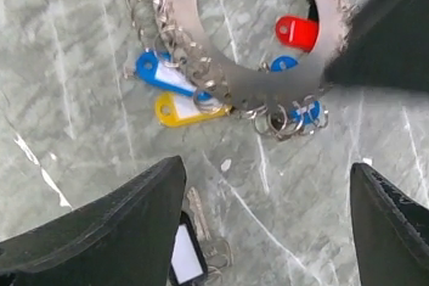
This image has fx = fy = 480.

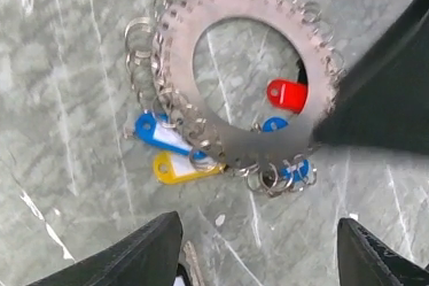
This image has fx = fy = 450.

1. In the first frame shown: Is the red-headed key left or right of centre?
right
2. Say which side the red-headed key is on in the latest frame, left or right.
right
